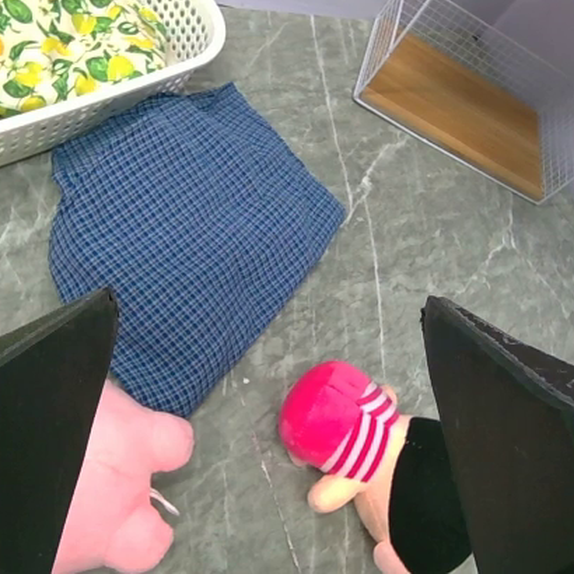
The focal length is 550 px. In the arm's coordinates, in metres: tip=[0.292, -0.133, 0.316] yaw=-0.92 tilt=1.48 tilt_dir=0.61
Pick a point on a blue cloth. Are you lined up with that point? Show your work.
Blue cloth: pixel (191, 213)
Spot straight below the gripper: (126, 460)
Gap right in the image ~ 0.023 m
Gap up in the image ~ 0.204 m
Image right, in the arm's axes = (cos(yaw), sin(yaw)) = (cos(-0.92), sin(-0.92)) = (0.606, -0.796)
Image up, in the arm's axes = (-sin(yaw), cos(yaw)) = (0.796, 0.606)
Move = gap right * image right + gap up * image up = 0.023 * (0.606, -0.796) + 0.204 * (0.796, 0.606) = (0.176, 0.105) m
New position = tip + move = (0.292, -0.133) + (0.176, 0.105) = (0.468, -0.028) m
Distance to move = sqrt(0.176**2 + 0.105**2) = 0.205 m
Lined up (within 0.02 m)? 0.205 >= 0.02, so no
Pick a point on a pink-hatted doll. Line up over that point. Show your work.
Pink-hatted doll: pixel (381, 458)
Spot straight below the gripper: (126, 460)
Gap right in the image ~ 0.186 m
Gap up in the image ~ 0.023 m
Image right, in the arm's axes = (cos(yaw), sin(yaw)) = (cos(-0.92), sin(-0.92)) = (0.606, -0.796)
Image up, in the arm's axes = (-sin(yaw), cos(yaw)) = (0.796, 0.606)
Move = gap right * image right + gap up * image up = 0.186 * (0.606, -0.796) + 0.023 * (0.796, 0.606) = (0.131, -0.134) m
New position = tip + move = (0.292, -0.133) + (0.131, -0.134) = (0.423, -0.267) m
Distance to move = sqrt(0.131**2 + (-0.134)**2) = 0.187 m
Lined up before moving (within 0.02 m)? 0.187 >= 0.02, so no
